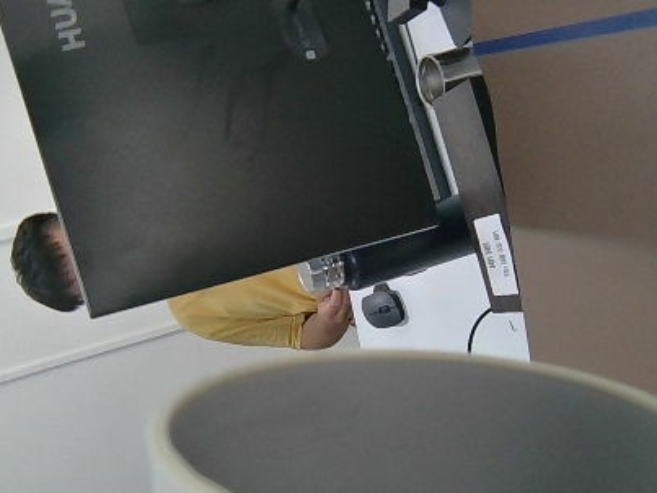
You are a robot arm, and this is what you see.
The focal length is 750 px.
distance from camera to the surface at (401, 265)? It's about 81.7 centimetres away.
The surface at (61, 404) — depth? Roughly 238.3 centimetres.
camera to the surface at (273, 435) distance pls Somewhere near 14.5 centimetres.
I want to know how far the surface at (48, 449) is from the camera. The surface at (48, 449) sits about 238.0 centimetres away.
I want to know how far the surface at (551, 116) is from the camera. 55.7 centimetres, roughly.
